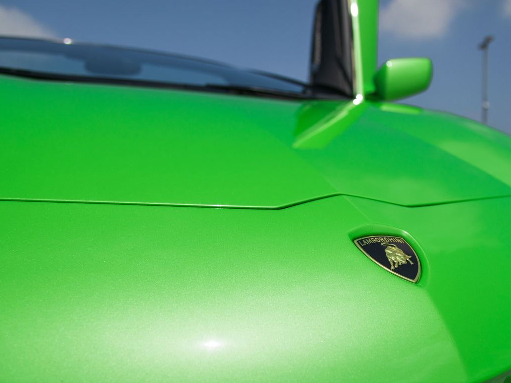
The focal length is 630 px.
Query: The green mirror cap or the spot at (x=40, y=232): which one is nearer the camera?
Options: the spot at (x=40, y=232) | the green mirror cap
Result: the spot at (x=40, y=232)
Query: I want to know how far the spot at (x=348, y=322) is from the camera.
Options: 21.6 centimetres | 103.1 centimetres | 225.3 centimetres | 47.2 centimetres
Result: 103.1 centimetres
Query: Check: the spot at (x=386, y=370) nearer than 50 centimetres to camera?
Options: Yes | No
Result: No
